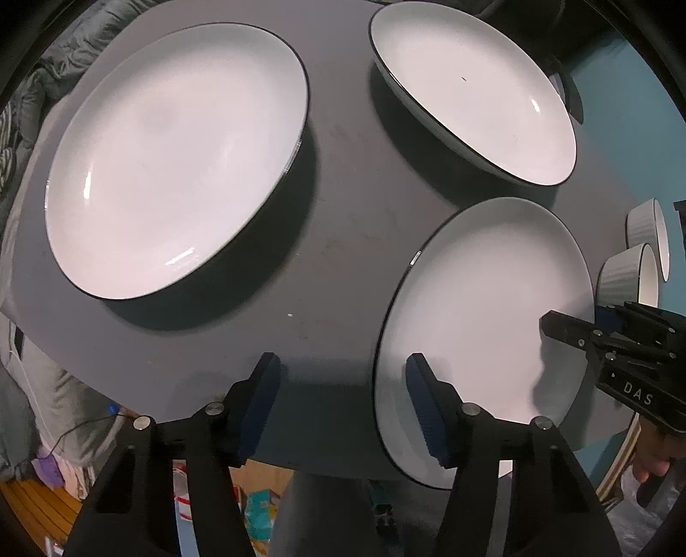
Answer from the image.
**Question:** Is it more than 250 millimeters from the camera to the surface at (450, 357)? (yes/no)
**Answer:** No.

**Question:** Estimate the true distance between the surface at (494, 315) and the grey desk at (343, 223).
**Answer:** Roughly 104 millimeters.

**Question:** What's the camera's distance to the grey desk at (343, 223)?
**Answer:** Roughly 138 millimeters.

